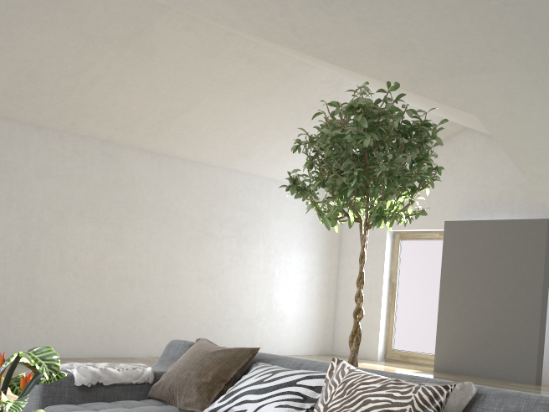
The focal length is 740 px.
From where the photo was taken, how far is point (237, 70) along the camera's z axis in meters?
8.83

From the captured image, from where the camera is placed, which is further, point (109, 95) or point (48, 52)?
point (109, 95)

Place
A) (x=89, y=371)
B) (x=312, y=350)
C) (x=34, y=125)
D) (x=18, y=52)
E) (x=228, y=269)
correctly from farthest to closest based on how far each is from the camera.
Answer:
(x=312, y=350) → (x=228, y=269) → (x=34, y=125) → (x=18, y=52) → (x=89, y=371)

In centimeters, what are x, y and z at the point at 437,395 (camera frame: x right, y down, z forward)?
(55, 63, 243)

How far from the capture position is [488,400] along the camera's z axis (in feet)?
8.47

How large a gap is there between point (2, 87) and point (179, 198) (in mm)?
2977

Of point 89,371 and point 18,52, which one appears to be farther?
point 18,52

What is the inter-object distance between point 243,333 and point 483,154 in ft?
14.7

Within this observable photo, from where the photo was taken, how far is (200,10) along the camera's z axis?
715 centimetres

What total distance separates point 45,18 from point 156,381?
4.82 m

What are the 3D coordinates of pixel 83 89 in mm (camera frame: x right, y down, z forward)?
(-2125, -1277, 8562)

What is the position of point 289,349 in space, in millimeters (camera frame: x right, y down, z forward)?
(237, 2331, 11920)

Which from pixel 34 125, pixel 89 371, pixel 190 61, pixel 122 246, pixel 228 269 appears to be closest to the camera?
pixel 89 371

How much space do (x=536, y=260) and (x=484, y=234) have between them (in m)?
0.89

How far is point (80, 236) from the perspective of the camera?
9379mm

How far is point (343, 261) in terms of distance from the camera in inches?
504

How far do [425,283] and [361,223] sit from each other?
840 cm

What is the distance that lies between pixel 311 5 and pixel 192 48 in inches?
82.9

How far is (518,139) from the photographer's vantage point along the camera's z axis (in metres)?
7.22

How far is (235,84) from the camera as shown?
9081mm

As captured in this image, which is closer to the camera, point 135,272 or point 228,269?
point 135,272

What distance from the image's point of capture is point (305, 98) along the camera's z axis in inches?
382

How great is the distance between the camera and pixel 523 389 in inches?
354
